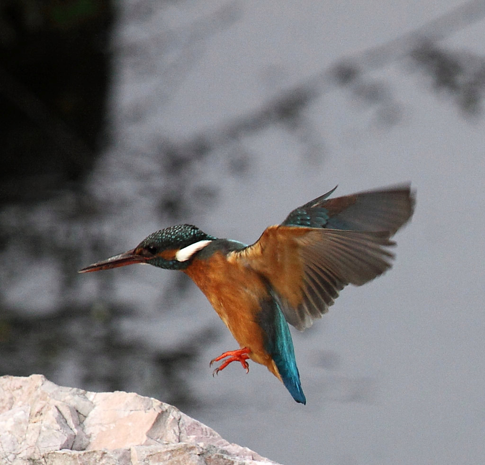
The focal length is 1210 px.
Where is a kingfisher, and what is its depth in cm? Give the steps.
Position in the image: (280, 270)
Endpoints: (81, 270), (411, 215)
Size in pixels = √((411 − 81)² + (270 − 215)²) = 335 px
Physical size ≈ 17.8 cm
Depth = focal length × physical size ÷ size in pixels = 1210 × 17.8 ÷ 335 = 64.3 cm
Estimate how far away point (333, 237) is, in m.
0.609
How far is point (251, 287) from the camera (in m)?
0.643
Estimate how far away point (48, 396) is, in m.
0.724
